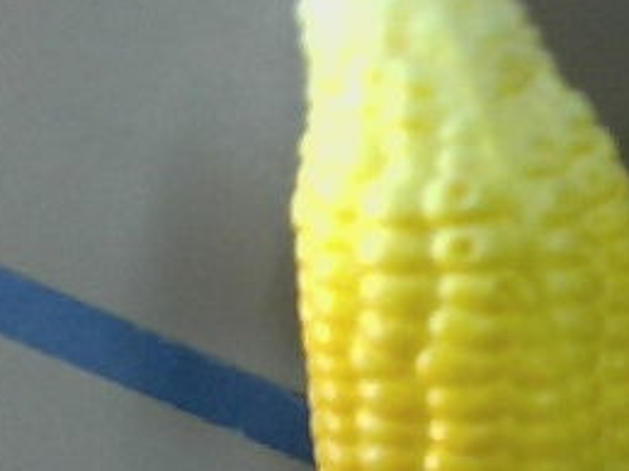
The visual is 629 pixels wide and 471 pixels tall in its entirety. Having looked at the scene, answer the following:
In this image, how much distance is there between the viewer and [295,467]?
0.551 ft

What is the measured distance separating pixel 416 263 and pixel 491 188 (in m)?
0.011

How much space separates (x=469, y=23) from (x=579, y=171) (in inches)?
0.79

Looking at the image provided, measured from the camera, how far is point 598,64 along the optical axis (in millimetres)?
143

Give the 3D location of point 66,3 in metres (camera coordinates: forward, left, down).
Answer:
(0.151, 0.032, -0.030)

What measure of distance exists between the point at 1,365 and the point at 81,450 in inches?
0.67

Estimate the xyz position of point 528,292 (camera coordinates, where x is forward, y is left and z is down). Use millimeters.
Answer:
(118, -23, 6)

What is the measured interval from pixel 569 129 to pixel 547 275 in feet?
0.053

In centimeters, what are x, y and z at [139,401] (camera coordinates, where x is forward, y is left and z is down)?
(16.8, 2.5, 2.4)

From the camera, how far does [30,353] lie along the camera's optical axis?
0.168m

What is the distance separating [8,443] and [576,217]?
97mm

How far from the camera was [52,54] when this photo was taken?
154mm

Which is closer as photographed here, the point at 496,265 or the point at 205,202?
the point at 496,265

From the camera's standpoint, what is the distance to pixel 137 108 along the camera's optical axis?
0.154m

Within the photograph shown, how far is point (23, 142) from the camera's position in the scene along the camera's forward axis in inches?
6.23

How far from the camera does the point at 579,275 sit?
0.391ft

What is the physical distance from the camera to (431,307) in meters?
0.119

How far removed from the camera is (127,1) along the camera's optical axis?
15.0cm

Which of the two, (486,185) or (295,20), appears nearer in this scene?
(486,185)
